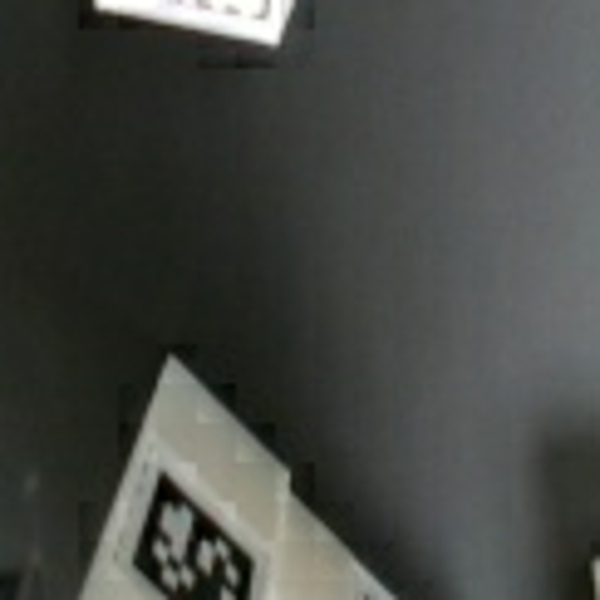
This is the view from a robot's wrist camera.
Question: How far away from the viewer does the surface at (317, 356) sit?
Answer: Its depth is about 16.7cm.

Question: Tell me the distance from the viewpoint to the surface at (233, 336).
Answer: Approximately 16.7cm.

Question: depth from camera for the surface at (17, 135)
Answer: Approximately 16.3cm.

